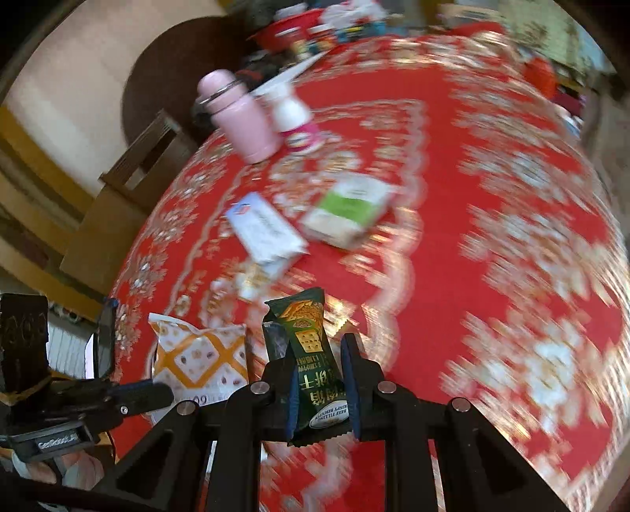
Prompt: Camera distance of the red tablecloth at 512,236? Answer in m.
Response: approximately 0.148 m

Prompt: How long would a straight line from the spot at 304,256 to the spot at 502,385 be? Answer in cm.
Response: approximately 18.9 cm

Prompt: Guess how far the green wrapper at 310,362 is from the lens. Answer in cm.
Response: approximately 10.6 cm

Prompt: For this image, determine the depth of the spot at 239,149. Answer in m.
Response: approximately 0.310 m

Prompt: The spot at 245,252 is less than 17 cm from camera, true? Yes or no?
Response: no

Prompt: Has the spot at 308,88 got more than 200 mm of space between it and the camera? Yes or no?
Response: yes

